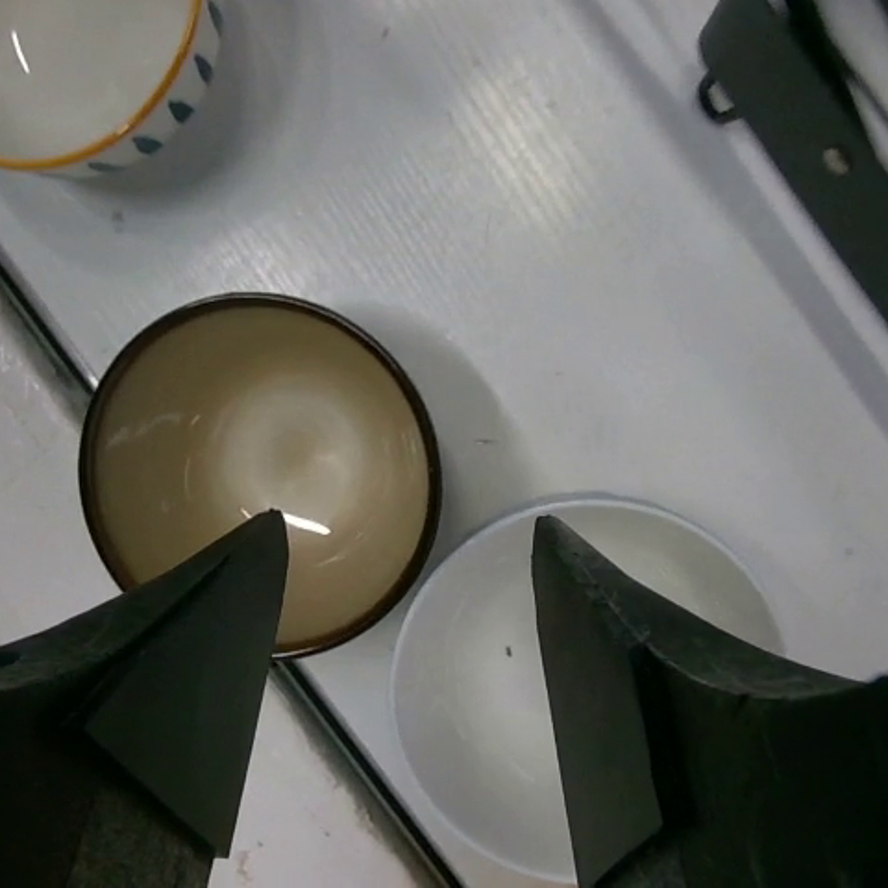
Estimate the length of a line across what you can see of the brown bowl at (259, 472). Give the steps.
True size ≈ 11.1 cm
Opposite edges: (97, 391), (431, 542)
Size in the image = √((431 - 97)² + (542 - 391)²) = 367 px
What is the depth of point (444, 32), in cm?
25.1
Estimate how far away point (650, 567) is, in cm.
24.4
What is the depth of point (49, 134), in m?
0.258
